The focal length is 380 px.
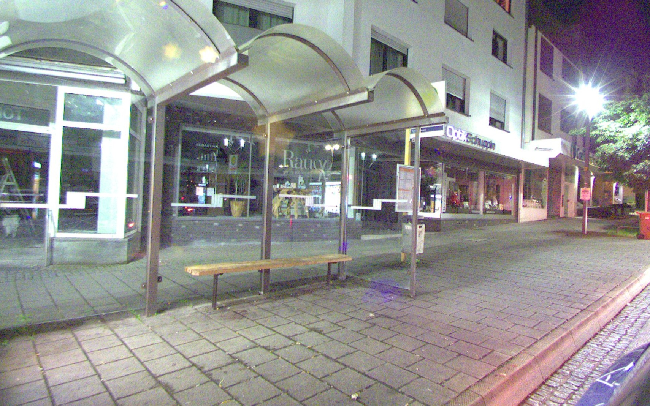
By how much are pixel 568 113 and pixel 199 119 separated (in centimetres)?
2267

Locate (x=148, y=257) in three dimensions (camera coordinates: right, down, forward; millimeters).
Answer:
(-3429, 1011, 7169)

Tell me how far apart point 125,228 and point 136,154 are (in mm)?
1530

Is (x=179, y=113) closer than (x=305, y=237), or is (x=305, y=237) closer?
(x=179, y=113)

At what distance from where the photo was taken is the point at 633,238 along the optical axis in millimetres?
12709

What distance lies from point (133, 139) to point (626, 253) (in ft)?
37.4

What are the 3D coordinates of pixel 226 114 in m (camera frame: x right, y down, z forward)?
(-2.42, -2.08, 9.06)

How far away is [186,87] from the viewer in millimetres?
3575

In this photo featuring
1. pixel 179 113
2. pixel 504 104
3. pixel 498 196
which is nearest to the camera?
pixel 179 113

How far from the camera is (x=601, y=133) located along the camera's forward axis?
16.4 m

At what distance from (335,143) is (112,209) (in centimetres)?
616

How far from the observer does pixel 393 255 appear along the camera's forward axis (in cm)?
834

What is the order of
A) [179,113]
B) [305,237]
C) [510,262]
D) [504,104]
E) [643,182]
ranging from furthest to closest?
[504,104]
[643,182]
[305,237]
[179,113]
[510,262]

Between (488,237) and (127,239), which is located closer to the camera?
(127,239)

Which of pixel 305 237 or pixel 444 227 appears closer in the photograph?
pixel 305 237

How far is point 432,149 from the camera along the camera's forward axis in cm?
1339

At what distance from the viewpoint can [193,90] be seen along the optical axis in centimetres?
355

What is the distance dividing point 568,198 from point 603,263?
18977 millimetres

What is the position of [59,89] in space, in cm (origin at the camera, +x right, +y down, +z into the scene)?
(-462, -191, 629)

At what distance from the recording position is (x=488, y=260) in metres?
7.88

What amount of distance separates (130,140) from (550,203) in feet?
81.0

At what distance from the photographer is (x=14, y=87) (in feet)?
21.7

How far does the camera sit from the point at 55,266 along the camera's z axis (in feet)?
19.7
